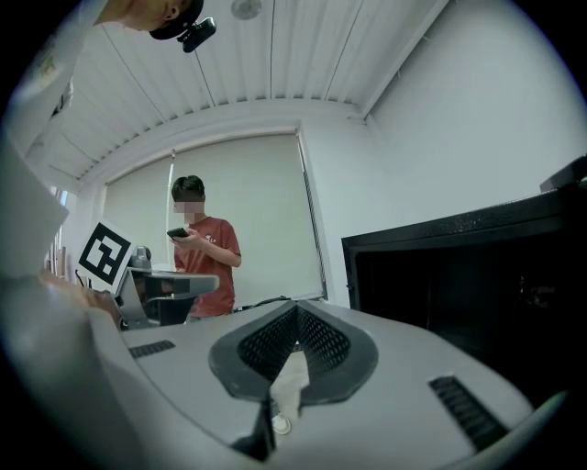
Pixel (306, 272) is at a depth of 1.51 m.
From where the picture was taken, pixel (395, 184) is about 1.40 m away.
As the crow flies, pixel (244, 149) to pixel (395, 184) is 1.89 m.
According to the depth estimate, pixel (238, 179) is 1.48 m from the camera.
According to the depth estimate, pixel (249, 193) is 1.49 m from the camera.
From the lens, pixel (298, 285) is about 1.49 m away.
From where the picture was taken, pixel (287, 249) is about 1.50 m away.
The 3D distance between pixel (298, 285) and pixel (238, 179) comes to 1.39 m.
